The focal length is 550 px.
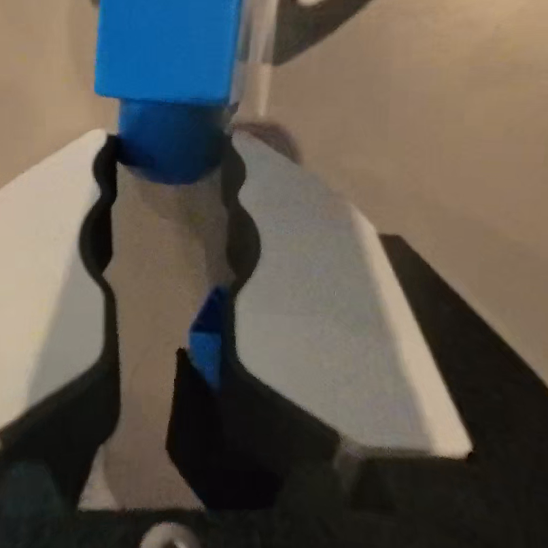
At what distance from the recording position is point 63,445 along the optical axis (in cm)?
7.2

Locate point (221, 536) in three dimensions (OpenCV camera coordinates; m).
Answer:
(-0.006, 0.024, 0.056)

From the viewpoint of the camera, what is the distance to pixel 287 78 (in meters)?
0.155

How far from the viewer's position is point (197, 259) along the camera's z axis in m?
0.186

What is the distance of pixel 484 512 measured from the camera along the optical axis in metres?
0.068

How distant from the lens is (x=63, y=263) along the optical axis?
0.273 ft

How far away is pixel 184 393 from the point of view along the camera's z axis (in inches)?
7.29

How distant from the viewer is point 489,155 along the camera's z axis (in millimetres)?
158

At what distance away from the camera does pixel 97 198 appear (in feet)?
0.317

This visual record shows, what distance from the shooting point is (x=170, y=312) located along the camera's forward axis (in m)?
0.197
